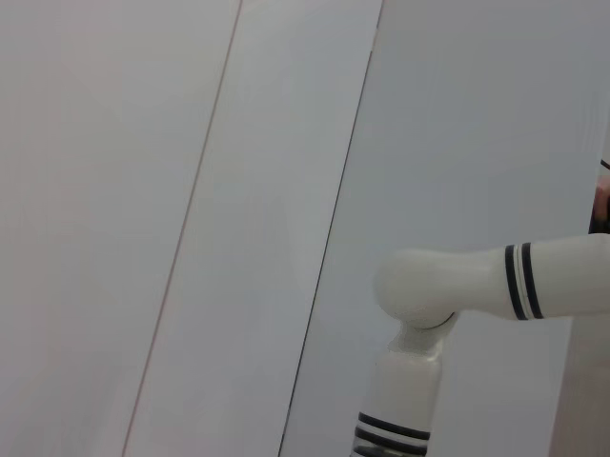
**Question:** Please tell me the depth of the point at column 343, row 195 as seen from the camera. Reply in plain English.
**Answer:** The depth is 95.2 cm.

**Question:** Find a white banded arm joint. Give the pixel, then the depth in centimetres.
**Answer:** column 448, row 286, 50.1 cm

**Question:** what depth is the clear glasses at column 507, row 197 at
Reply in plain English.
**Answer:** I don't see any clear glasses in this image.

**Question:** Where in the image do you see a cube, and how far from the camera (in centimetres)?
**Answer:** I can't see the cube here.

**Question:** How far off is the point at column 480, row 126 from whoever took this picture? Reply in plain English.
**Answer:** Its depth is about 89.2 cm.

